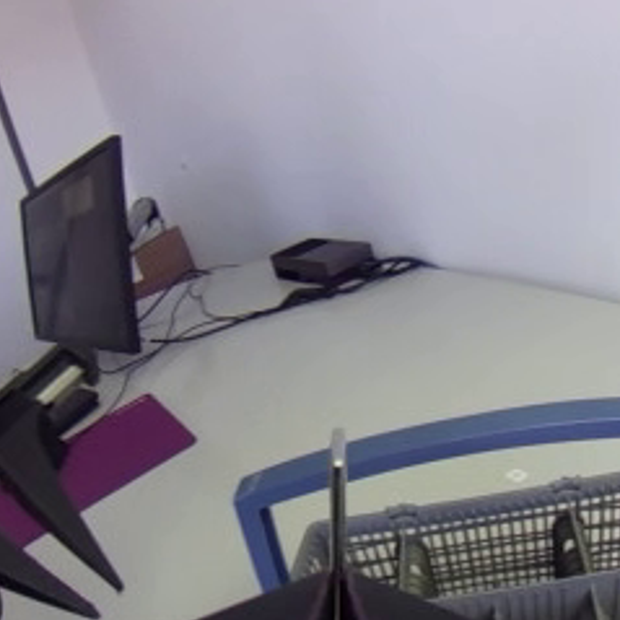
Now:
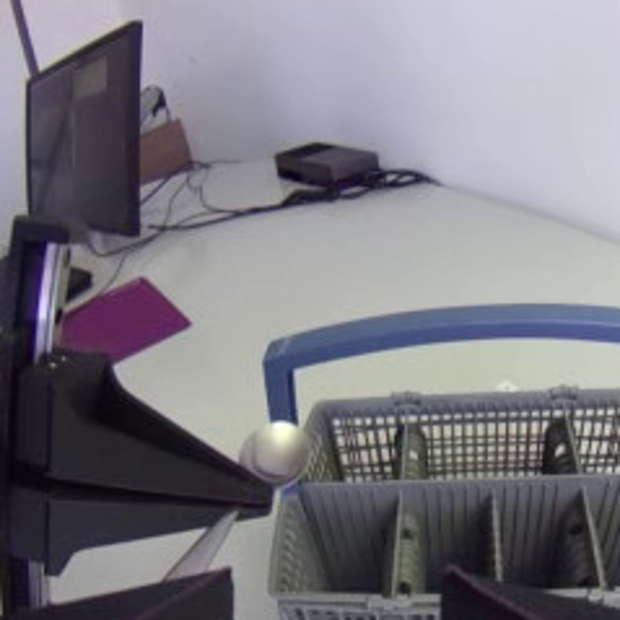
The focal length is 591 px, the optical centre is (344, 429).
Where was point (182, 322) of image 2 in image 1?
[188, 439]
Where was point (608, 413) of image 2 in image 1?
[616, 498]
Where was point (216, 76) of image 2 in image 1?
[208, 180]
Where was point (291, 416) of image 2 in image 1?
[273, 552]
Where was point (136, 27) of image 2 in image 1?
[114, 141]
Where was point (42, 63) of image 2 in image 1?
[38, 179]
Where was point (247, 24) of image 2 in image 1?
[230, 125]
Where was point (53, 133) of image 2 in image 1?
[55, 249]
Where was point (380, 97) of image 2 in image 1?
[366, 185]
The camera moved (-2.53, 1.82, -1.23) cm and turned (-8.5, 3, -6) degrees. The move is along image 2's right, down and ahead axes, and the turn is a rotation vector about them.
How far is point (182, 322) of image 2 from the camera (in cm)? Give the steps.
In image 1: (188, 439)
Lens distortion: too large to triangulate
Depth ≈ 76.6 cm
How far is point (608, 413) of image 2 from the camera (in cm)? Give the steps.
In image 1: (616, 498)
Lens distortion: too large to triangulate
Depth ≈ 35.4 cm
